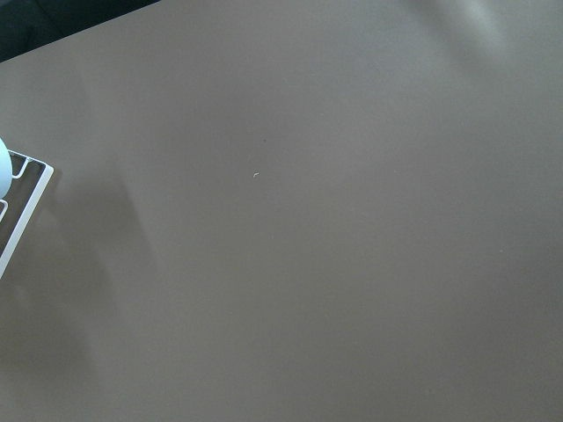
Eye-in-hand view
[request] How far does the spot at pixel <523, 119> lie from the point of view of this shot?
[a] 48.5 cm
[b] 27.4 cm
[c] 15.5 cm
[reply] a
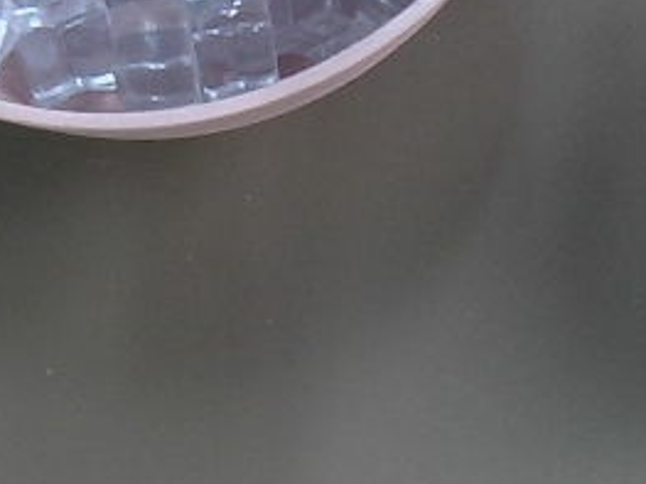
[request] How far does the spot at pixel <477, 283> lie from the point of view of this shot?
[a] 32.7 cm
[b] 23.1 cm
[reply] a
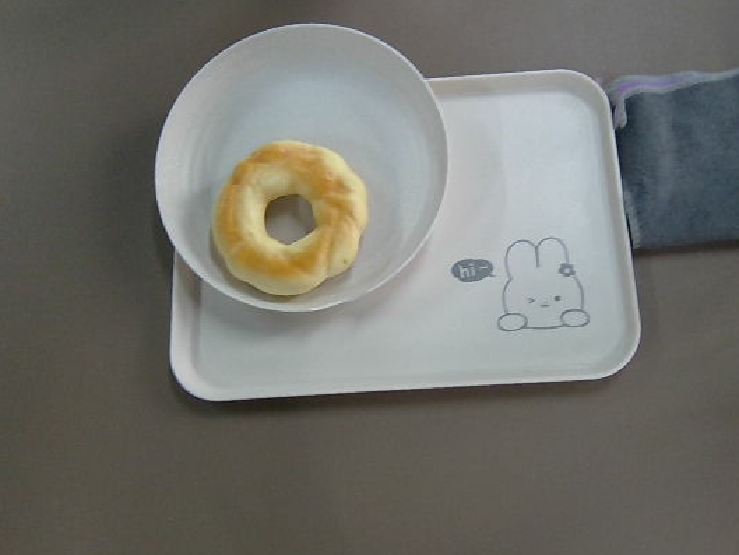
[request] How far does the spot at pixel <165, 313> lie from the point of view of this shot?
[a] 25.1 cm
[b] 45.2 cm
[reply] b
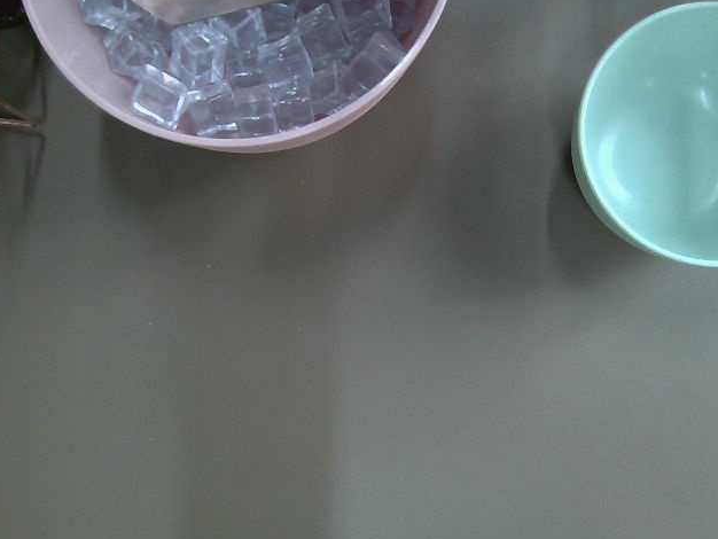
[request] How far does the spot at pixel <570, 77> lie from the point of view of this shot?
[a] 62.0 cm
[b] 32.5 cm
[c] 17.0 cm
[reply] b
